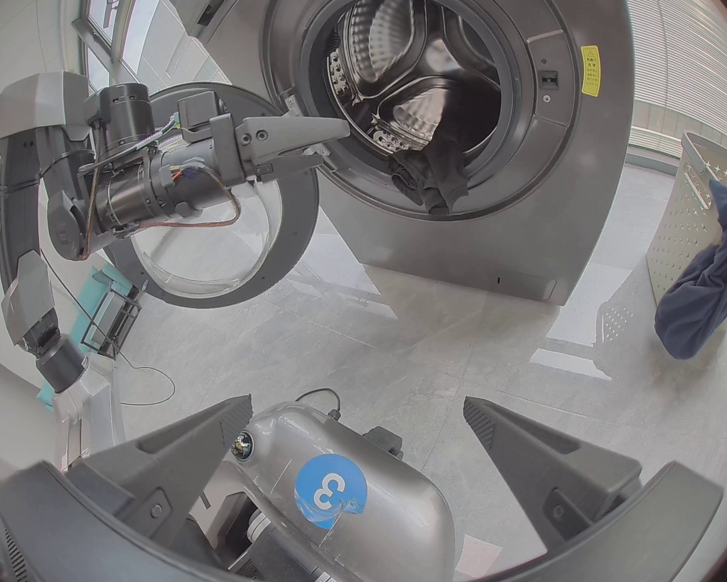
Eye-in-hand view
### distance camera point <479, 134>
32.2 centimeters

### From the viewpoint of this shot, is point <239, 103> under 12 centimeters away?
no

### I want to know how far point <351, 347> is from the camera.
62.0 centimeters

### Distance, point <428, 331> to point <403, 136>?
54.8 centimeters

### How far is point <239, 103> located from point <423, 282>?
59.0 centimeters

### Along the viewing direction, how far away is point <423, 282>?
63.6 centimeters

